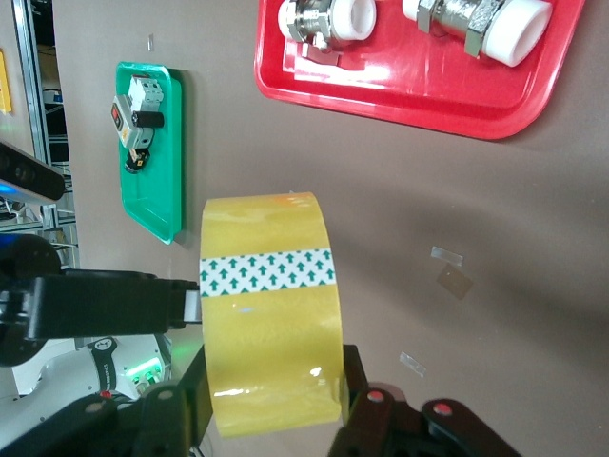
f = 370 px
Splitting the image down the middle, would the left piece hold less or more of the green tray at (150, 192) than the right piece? more
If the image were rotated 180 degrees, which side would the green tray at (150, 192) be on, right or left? right
